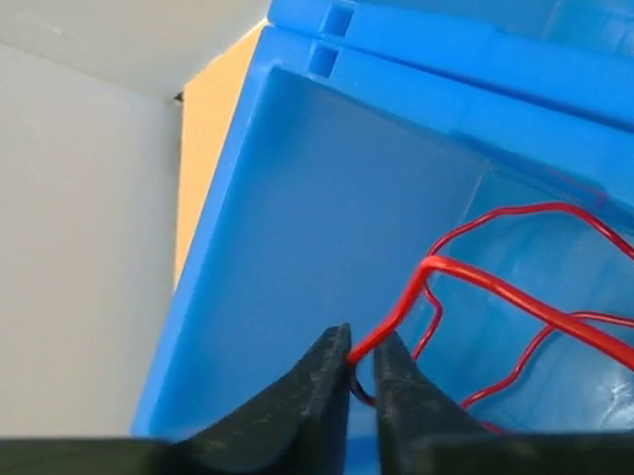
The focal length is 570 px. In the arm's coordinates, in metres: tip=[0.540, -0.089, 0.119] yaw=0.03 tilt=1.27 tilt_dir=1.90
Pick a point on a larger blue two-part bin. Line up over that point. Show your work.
Larger blue two-part bin: pixel (358, 155)
Going straight down, the gripper lands at: (538, 362)
Offset right in the picture: about -0.021 m
Offset up in the picture: about 0.067 m
Picture right, in the arm's axes = (cos(yaw), sin(yaw)) = (cos(0.03), sin(0.03)) = (1.000, 0.030)
Picture up, in the arm's axes = (-sin(yaw), cos(yaw)) = (-0.030, 1.000)
Move = offset right * picture right + offset up * picture up = -0.021 * (1.000, 0.030) + 0.067 * (-0.030, 1.000) = (-0.023, 0.066) m
Goal = tip + move = (0.540, -0.089) + (-0.023, 0.066) = (0.517, -0.023) m
Length of the move = sqrt((-0.023)^2 + 0.066^2) = 0.070 m
Lined up before the move (within 0.02 m)? 0.070 >= 0.02, so no
